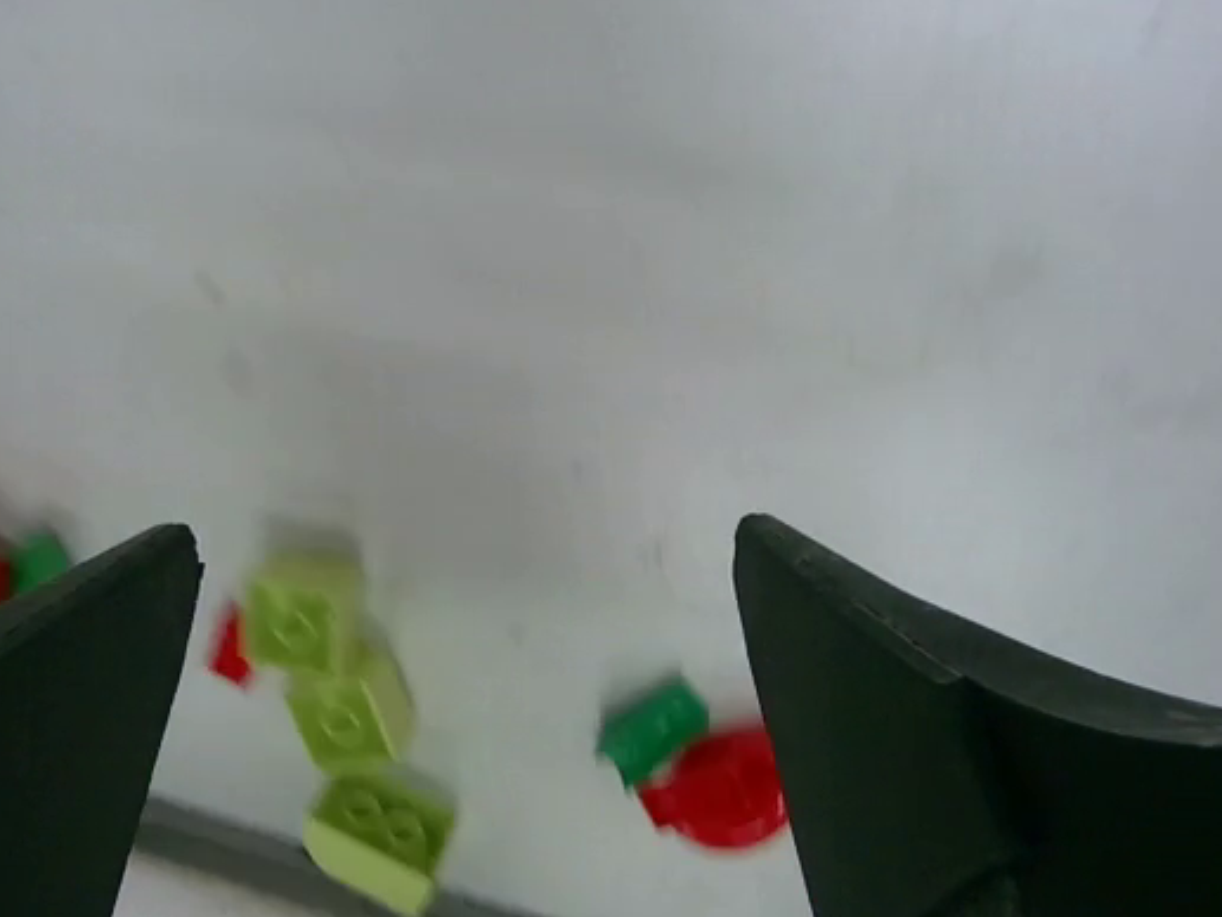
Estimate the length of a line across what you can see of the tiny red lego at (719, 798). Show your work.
Real size ≈ 3.3 cm
Edge pixels: (693, 746), (744, 847)
Apparent size = √((744 - 693)² + (847 - 746)²) = 113 px
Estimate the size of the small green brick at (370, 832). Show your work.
Real size ≈ 4.4 cm
Edge pixels: (318, 806), (436, 865)
Apparent size = √((436 - 318)² + (865 - 806)²) = 132 px
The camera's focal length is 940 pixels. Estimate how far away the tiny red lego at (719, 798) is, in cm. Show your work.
Distance from the camera = focal length · real size / apparent size = 940 · 3.3 / 113 = 27.5 cm
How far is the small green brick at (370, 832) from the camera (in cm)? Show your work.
Distance from the camera = focal length · real size / apparent size = 940 · 4.4 / 132 = 31.3 cm
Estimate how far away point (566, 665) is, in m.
0.297
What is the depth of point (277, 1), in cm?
24.8
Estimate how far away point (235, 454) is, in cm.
29.9
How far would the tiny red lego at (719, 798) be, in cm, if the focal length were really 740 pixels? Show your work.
Distance from the camera = focal length · real size / apparent size = 740 · 3.3 / 113 = 21.6 cm
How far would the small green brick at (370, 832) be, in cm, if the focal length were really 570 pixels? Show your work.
Distance from the camera = focal length · real size / apparent size = 570 · 4.4 / 132 = 19.0 cm
